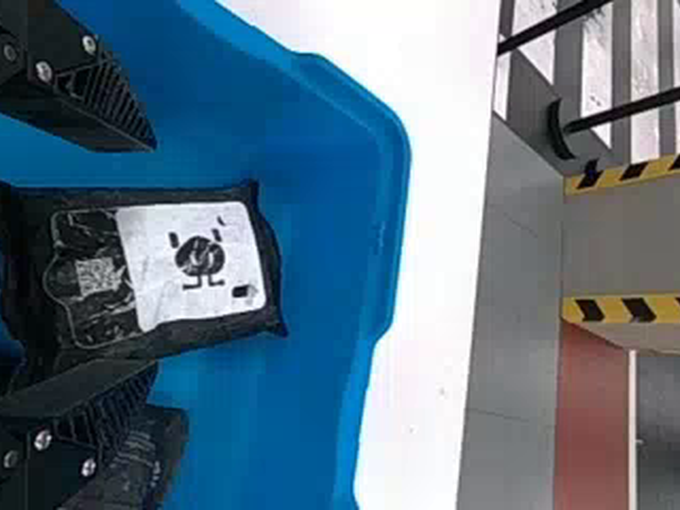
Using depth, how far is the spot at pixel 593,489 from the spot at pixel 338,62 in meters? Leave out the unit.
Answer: 2.59
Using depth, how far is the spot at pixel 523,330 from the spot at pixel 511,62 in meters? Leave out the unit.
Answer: 1.23
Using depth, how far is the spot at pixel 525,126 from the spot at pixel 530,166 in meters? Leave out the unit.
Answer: 0.20
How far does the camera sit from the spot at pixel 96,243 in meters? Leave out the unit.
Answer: 0.19
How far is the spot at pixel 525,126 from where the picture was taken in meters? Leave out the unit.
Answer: 2.19
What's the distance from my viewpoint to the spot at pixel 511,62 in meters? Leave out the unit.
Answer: 2.18
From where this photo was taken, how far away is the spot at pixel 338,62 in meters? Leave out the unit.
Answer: 0.34
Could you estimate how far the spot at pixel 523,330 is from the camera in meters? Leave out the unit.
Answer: 1.96
